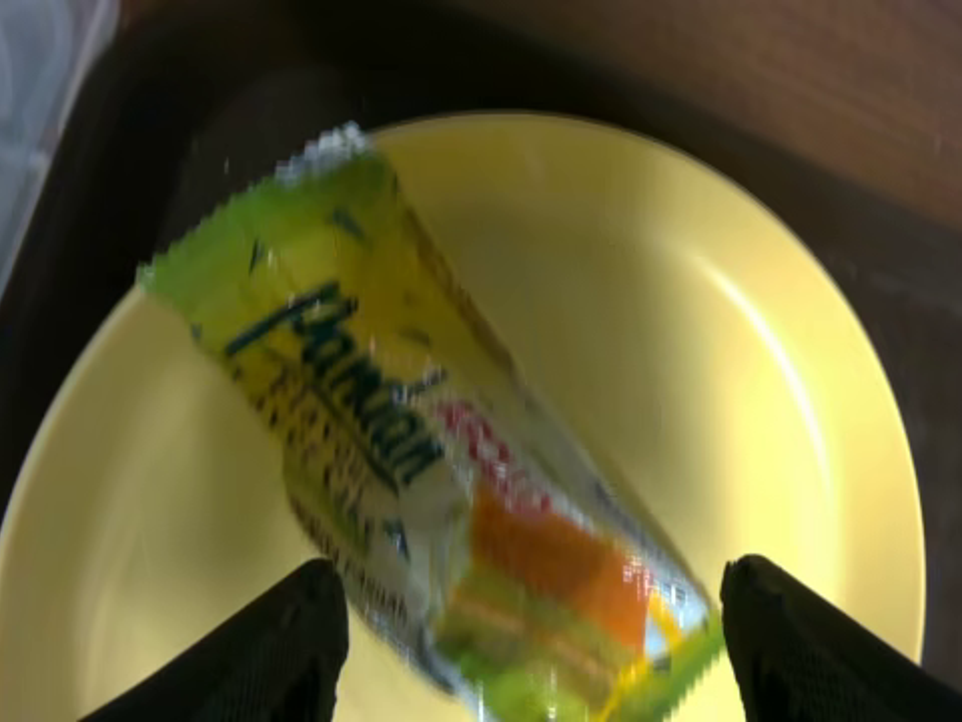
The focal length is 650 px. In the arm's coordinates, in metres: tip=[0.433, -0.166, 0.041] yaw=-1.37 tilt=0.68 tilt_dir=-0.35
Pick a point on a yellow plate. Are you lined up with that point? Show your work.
Yellow plate: pixel (670, 313)
Spot straight below the gripper: (447, 547)
Gap right in the image: about 0.052 m
Gap up in the image: about 0.052 m
Image right, in the arm's axes = (cos(yaw), sin(yaw)) = (cos(-1.37), sin(-1.37)) = (0.199, -0.980)
Image up, in the arm's axes = (-sin(yaw), cos(yaw)) = (0.980, 0.199)
Move = gap right * image right + gap up * image up = 0.052 * (0.199, -0.980) + 0.052 * (0.980, 0.199) = (0.061, -0.041) m
Goal = tip + move = (0.433, -0.166) + (0.061, -0.041) = (0.494, -0.207) m
Length of the move = sqrt(0.061^2 + (-0.041)^2) = 0.073 m
Lined up (within 0.02 m)? 0.073 >= 0.02, so no
